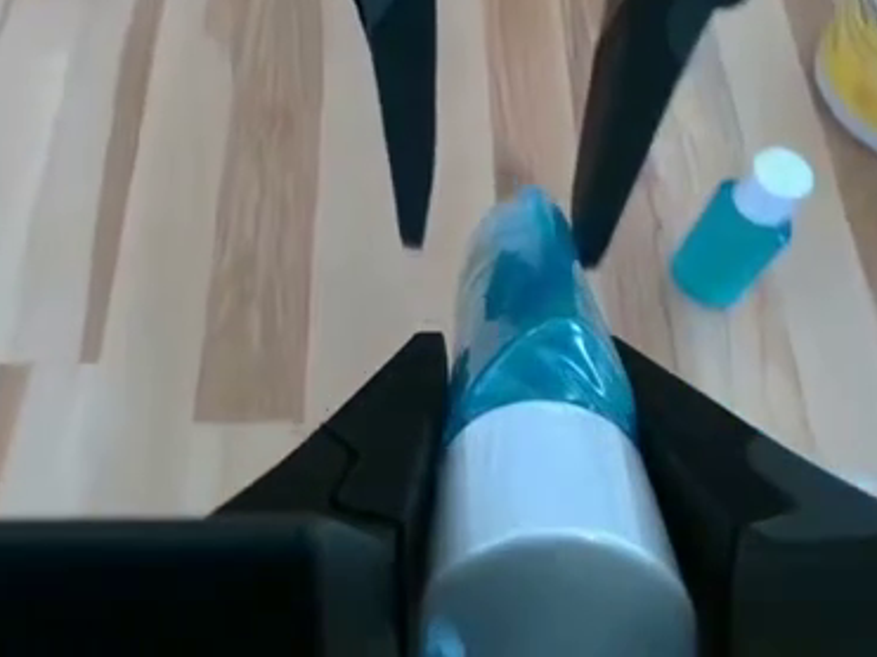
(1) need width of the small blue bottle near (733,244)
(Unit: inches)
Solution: 1.2 in.
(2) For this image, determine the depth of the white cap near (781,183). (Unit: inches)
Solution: 11.0 in.
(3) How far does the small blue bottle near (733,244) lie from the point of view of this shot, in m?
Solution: 0.309 m.
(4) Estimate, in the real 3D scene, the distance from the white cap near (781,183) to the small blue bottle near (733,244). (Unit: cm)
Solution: 3.8 cm.
